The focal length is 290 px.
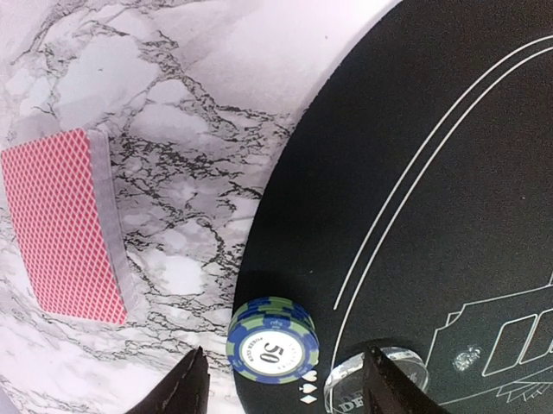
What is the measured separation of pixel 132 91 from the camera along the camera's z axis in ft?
0.346

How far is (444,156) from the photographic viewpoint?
4.22 inches

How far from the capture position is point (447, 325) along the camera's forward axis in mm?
130

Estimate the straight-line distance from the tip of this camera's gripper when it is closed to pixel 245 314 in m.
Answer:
0.030

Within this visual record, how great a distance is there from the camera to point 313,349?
113mm

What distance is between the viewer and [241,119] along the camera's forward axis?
108 millimetres

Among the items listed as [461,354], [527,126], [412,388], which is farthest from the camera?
[461,354]

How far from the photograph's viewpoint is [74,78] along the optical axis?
103 mm

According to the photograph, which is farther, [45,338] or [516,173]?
[45,338]

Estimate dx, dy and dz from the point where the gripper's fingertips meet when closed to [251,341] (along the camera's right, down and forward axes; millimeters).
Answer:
(-13, 0, 19)

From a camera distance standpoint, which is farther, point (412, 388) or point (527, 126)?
point (527, 126)

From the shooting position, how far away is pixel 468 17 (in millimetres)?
90

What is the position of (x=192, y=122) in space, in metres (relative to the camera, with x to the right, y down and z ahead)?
(-0.036, -0.036, 0.109)

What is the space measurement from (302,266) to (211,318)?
0.053m

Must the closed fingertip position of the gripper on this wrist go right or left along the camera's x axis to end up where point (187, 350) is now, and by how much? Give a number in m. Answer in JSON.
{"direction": "left", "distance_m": 0.052}

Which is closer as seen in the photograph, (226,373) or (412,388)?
(412,388)

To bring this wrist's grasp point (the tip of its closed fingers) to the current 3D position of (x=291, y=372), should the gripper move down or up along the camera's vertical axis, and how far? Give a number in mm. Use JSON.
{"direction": "down", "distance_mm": 18}

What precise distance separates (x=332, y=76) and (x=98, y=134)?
3.87 inches

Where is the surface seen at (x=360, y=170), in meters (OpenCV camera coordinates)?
(0.031, -0.017, 0.110)

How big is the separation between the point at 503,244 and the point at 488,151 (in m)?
0.049

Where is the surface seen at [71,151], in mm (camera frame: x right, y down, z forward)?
(-85, -25, 95)

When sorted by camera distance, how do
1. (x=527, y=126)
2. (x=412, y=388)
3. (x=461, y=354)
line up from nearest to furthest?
(x=412, y=388), (x=527, y=126), (x=461, y=354)

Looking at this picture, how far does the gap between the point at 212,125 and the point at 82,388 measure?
218 mm

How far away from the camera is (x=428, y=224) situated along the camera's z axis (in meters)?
0.115

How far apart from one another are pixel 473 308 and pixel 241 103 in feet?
0.497

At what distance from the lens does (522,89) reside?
0.315 feet

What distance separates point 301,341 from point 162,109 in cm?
11.2
